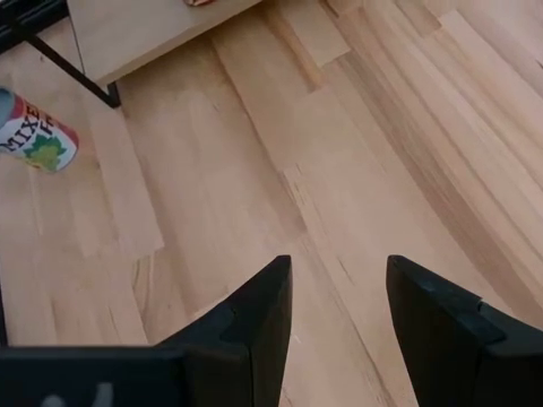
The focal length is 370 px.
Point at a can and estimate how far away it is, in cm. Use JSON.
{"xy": [7, 123], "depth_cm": 37.3}
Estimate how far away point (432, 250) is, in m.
0.324
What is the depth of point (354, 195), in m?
0.355
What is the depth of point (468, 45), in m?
0.383
